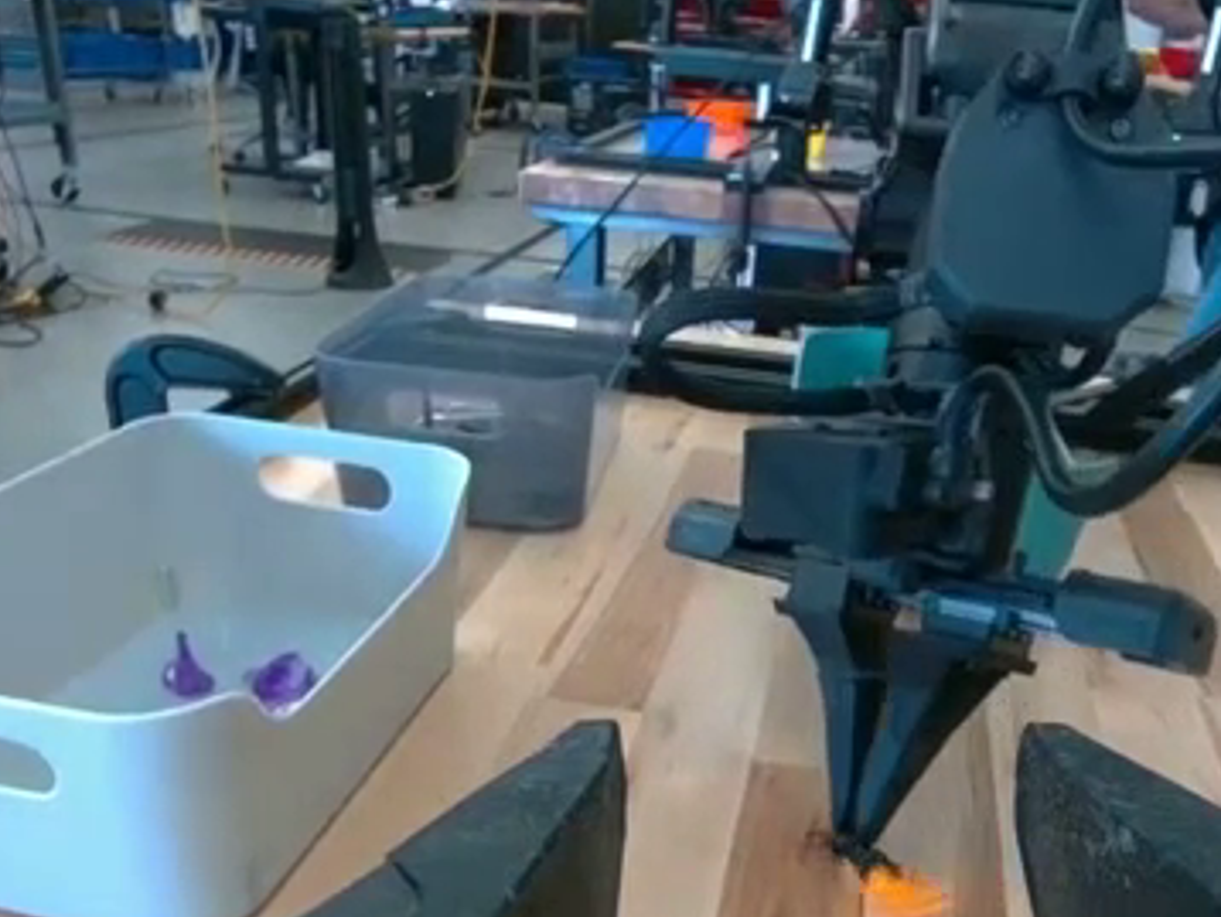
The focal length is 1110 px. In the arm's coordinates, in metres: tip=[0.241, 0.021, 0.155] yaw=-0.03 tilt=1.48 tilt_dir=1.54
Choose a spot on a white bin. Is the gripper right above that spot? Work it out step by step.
White bin: pixel (52, 795)
Where the gripper would land: below the picture
Offset right in the picture ≈ -0.176 m
Offset up in the picture ≈ 0.138 m
Picture right, in the arm's axes = (cos(yaw), sin(yaw)) = (cos(-0.03), sin(-0.03)) = (1.000, -0.030)
Picture up, in the arm's axes = (-sin(yaw), cos(yaw)) = (0.030, 1.000)
Move = offset right × picture right + offset up × picture up = -0.176 × (1.000, -0.030) + 0.138 × (0.030, 1.000) = (-0.172, 0.143) m
Target = tip + move = (0.241, 0.021) + (-0.172, 0.143) = (0.069, 0.164) m
Length of the move = √((-0.172)² + 0.143²) = 0.224 m
Lined up (within 0.02 m)? 0.224 ≥ 0.02, so no
